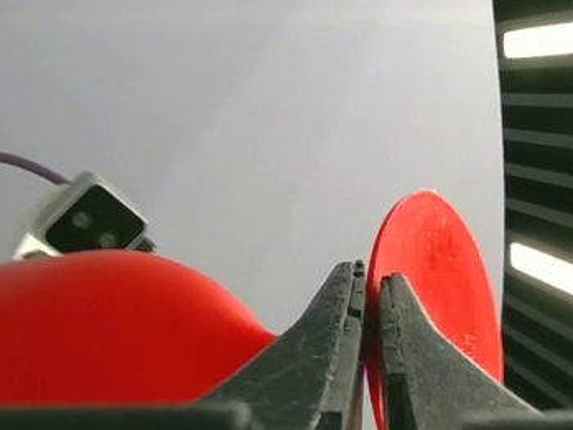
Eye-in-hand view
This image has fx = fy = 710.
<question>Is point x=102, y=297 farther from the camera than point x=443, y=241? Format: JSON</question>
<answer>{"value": true}</answer>
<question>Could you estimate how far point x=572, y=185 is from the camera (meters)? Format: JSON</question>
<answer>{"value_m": 2.619}</answer>
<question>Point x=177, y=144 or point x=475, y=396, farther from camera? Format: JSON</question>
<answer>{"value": "point x=177, y=144"}</answer>
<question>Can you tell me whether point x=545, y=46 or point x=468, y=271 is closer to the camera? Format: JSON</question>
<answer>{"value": "point x=468, y=271"}</answer>
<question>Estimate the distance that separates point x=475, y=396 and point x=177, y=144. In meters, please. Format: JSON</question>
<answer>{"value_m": 0.689}</answer>
